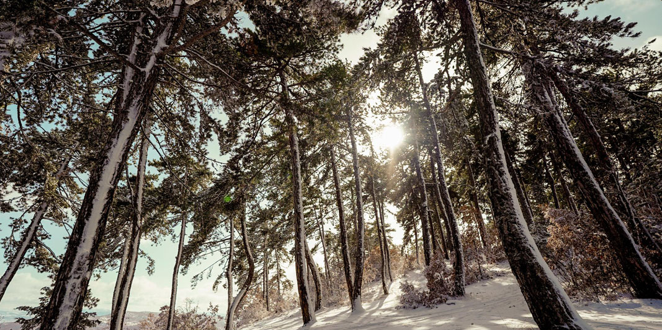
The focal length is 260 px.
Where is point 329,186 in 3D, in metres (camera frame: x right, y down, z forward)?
(-0.03, 1.36, 16.63)

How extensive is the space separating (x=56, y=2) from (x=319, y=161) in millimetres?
10873

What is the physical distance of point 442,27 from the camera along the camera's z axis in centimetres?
765

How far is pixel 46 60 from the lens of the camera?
7.18 m

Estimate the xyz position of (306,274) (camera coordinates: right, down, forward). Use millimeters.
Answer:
(-910, 4270, 10249)

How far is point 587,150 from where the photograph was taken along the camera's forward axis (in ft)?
57.5

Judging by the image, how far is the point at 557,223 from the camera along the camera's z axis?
822 cm

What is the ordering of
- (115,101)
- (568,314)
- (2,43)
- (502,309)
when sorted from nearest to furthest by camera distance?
(568,314), (2,43), (502,309), (115,101)

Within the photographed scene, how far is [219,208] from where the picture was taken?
11390 mm

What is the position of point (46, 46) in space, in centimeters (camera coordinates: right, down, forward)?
(-551, -231, 512)

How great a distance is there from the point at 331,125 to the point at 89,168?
7.19 metres

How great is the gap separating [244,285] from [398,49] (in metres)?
15.0

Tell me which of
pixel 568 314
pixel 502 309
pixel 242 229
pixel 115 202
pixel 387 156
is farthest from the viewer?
pixel 387 156

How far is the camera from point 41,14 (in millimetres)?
4404

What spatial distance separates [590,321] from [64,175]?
44.8 ft

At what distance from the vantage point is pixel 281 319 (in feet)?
56.2

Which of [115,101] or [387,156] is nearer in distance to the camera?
[115,101]

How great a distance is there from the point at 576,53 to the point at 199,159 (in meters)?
10.8

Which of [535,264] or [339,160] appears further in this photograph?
[339,160]

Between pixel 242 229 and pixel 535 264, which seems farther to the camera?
pixel 242 229

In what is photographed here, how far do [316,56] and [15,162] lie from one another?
403 inches

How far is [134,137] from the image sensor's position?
6.02 meters

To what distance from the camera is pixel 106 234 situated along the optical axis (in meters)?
14.3
